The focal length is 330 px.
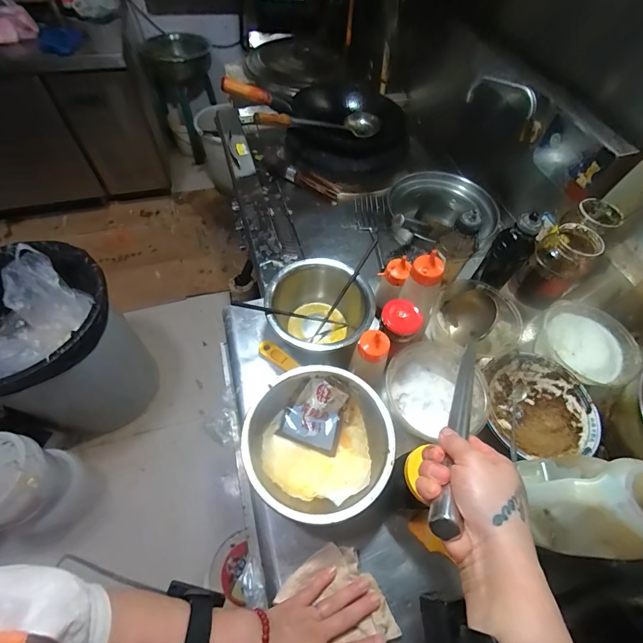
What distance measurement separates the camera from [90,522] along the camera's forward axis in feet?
3.81

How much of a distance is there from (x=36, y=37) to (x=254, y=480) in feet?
7.01

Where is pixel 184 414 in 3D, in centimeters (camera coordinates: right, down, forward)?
(-58.2, 39.6, 141.4)

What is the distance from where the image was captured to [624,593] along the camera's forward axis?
0.55 meters

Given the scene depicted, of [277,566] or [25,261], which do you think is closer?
[277,566]

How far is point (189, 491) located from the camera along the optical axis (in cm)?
126.3

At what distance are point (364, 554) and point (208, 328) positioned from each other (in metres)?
1.37

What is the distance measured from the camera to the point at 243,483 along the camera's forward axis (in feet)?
1.84

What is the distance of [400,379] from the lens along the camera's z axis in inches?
23.65

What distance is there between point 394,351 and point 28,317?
3.935 ft

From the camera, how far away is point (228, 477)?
1.29m

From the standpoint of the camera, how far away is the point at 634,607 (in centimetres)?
53.5

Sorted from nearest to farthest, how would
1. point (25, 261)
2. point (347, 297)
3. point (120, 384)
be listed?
point (347, 297), point (25, 261), point (120, 384)

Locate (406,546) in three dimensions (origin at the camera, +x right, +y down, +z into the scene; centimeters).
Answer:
(12.4, 33.0, 48.8)

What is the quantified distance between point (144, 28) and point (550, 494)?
103.26 inches

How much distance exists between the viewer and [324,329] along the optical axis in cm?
67.3

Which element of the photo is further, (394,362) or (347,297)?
(347,297)

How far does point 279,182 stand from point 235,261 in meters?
0.91

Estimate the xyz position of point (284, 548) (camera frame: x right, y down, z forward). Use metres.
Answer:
(-0.053, 0.328, 0.482)

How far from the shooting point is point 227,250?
189.8cm

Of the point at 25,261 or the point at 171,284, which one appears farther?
the point at 171,284

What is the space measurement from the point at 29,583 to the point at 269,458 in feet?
0.94

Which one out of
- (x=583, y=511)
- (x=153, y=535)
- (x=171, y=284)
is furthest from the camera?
(x=171, y=284)
